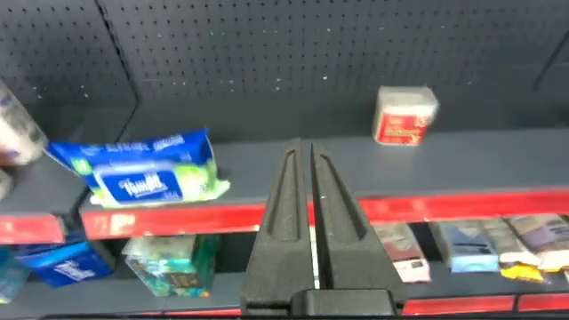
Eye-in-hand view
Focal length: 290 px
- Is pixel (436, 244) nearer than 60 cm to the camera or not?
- no
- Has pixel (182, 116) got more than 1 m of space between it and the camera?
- no
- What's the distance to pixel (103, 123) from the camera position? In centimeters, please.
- approx. 63.5 cm
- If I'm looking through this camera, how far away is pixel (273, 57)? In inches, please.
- approx. 24.7 in
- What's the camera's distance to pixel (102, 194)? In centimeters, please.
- approx. 43.5 cm
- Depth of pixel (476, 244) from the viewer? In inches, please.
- approx. 30.7 in
